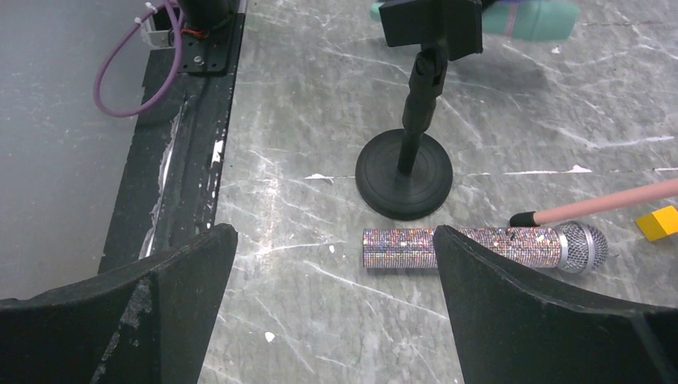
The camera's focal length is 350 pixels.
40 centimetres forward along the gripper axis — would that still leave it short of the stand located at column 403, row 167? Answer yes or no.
no
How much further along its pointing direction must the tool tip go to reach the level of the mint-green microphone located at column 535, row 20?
31.9 centimetres
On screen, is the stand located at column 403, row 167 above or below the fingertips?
above
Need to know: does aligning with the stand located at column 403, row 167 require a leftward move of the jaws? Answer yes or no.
no
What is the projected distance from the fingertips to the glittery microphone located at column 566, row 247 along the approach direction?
8.5 centimetres
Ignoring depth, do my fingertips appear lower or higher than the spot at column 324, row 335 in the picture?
higher
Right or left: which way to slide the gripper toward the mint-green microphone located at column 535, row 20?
right
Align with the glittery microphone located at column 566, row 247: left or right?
right
